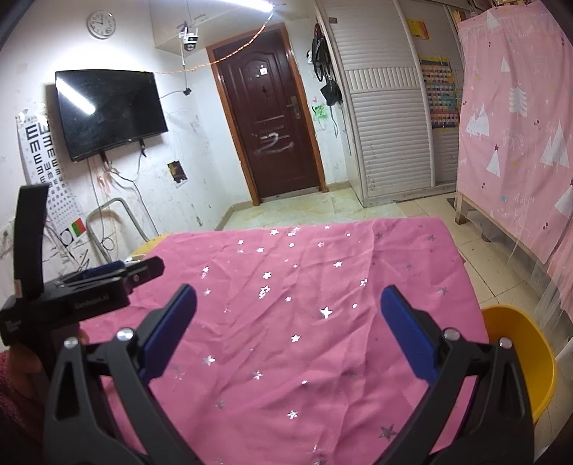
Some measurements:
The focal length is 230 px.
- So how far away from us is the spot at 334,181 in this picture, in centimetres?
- 252.7 centimetres.
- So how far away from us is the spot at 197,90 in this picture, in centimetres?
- 203.5 centimetres.
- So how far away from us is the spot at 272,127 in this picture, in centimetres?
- 229.3 centimetres.
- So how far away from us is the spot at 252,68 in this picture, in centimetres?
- 195.9 centimetres.
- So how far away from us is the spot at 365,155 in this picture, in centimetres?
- 174.4 centimetres.
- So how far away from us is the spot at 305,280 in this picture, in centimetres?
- 26.6 centimetres.
